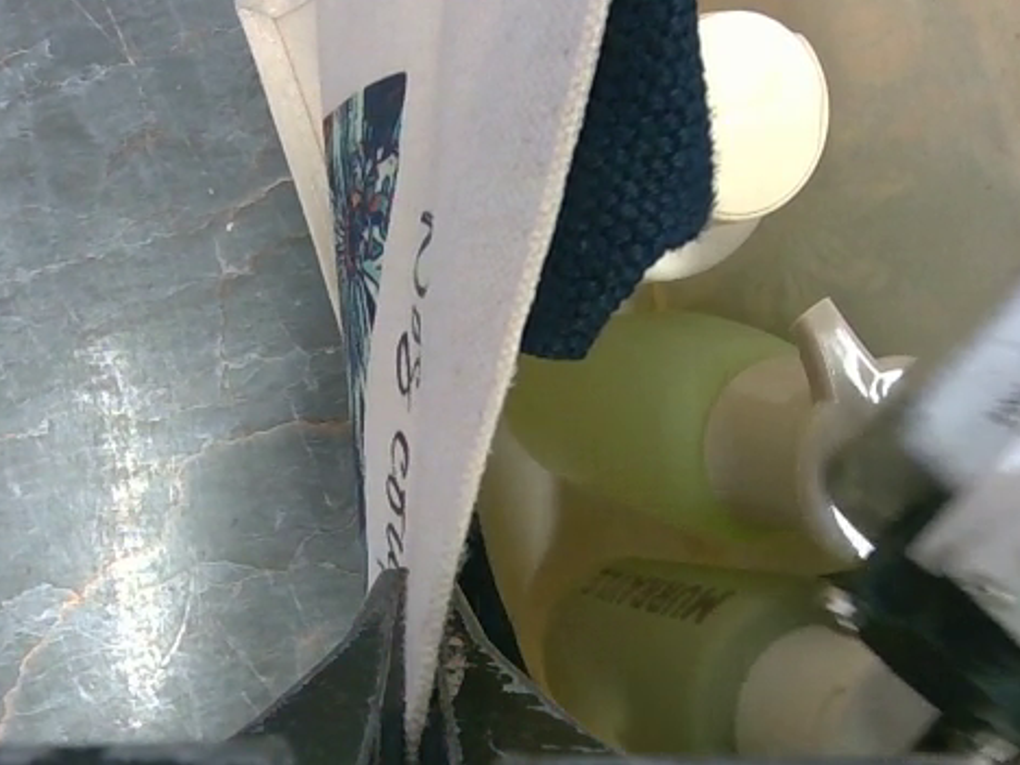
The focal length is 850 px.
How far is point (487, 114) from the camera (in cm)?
9.4
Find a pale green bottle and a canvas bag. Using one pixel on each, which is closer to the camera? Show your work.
Pale green bottle: at (694, 419), depth ≈ 22.5 cm
Canvas bag: at (471, 184), depth ≈ 9.7 cm
Comparison: 9.7 < 22.5
Answer: canvas bag
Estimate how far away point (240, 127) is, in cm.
31.0
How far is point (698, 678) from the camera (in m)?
0.214
